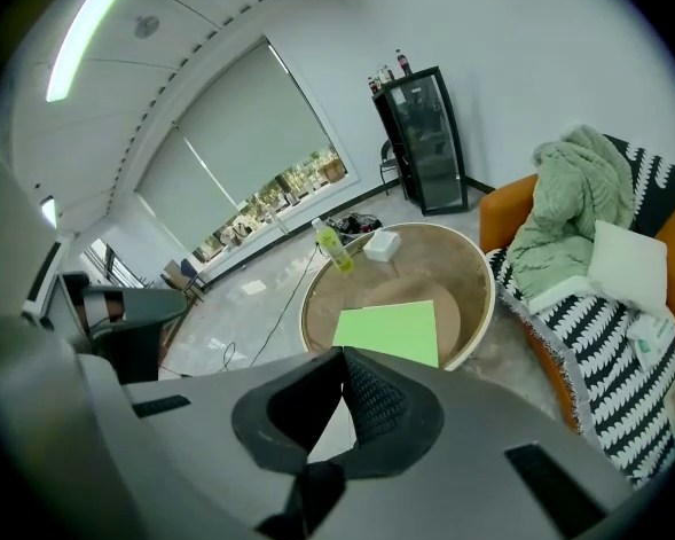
How far does the point at 221,273 sit from the point at 413,299 in cm?
approximately 366.2 cm
How big is the depth gap between the point at 466,130 and the point at 413,299 in cm?
approximately 50.9 cm
Please verify whether the lens is less than 40 cm from the point at 329,278.
nope
Work out how far the point at 395,331 is from the camera's viewpoint. Use cm.
approximately 35.6 cm
In this picture, how far from the camera is the point at 415,114 in cm?
approximately 82.6 cm
What's the camera's distance to the point at 221,273 in cm?
approximately 309.2 cm
How far is the point at 280,286 from where the picture was taken in cm?
approximately 176.9 cm
